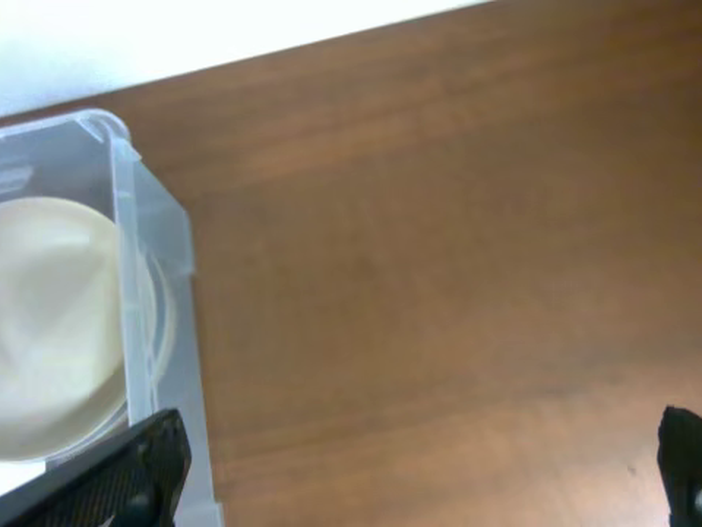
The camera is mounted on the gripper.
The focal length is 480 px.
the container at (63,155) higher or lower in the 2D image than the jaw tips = higher
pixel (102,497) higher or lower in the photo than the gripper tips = lower
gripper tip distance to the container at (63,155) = 39.7 cm
